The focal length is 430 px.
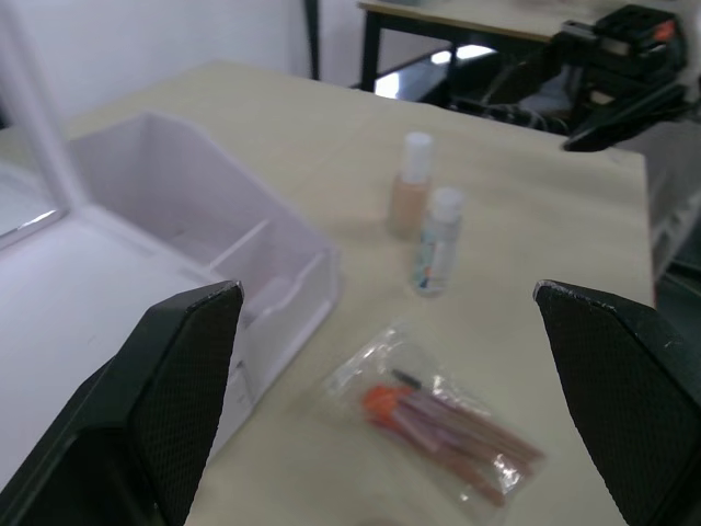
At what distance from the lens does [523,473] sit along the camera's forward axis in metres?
0.280

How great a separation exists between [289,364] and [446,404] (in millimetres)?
121

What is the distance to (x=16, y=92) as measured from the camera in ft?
0.711

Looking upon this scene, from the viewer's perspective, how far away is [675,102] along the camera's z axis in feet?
0.872

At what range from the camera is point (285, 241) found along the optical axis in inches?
13.74

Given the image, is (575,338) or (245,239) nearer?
(575,338)

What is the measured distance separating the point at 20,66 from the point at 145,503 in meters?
0.239

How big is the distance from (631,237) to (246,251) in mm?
423

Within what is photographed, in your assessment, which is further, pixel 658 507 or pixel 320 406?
pixel 320 406

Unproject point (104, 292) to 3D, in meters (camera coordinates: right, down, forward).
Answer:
(-0.131, 0.018, 0.228)

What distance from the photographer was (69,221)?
0.844 ft

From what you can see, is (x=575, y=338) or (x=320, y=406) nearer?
(x=575, y=338)

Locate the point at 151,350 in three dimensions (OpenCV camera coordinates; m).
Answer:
(-0.030, 0.014, 0.066)

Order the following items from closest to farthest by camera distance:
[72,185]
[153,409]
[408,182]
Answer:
[153,409], [72,185], [408,182]

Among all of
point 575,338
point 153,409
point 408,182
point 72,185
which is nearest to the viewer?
point 153,409

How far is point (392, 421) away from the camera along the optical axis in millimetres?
300

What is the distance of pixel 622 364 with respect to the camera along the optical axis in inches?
2.76

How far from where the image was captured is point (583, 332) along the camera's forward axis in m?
0.083

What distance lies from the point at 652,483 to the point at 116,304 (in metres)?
0.231

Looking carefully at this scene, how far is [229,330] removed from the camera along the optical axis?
9.4 cm

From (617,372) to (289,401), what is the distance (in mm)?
277

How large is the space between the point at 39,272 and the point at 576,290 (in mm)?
262

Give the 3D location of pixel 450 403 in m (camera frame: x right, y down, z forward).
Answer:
(0.073, 0.107, 0.318)
